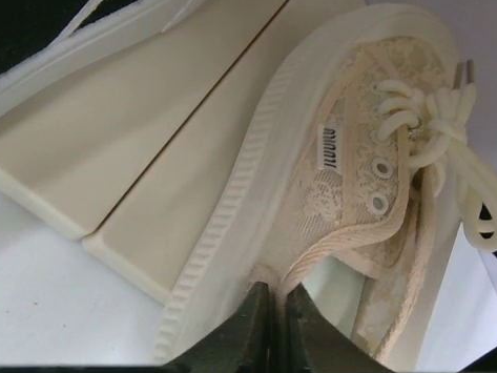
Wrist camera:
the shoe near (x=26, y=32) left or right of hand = left
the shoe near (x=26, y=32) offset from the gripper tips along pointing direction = 2.8cm
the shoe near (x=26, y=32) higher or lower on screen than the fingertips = higher
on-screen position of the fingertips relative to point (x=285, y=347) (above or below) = above
